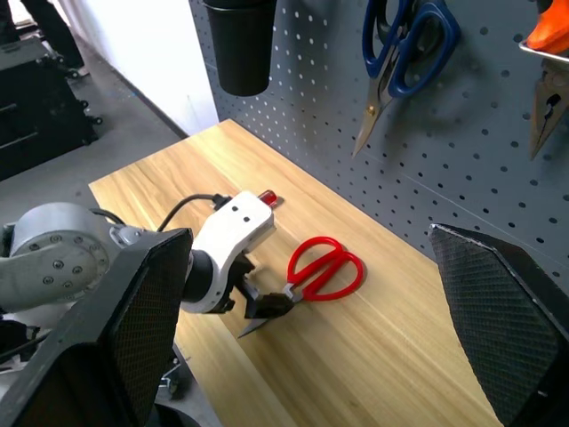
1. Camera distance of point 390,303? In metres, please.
0.384
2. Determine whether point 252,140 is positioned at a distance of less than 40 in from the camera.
Yes.
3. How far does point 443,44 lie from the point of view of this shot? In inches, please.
10.1
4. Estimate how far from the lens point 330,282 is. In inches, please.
16.4
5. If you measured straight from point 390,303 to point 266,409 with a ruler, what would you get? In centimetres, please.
16.9
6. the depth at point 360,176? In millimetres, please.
460
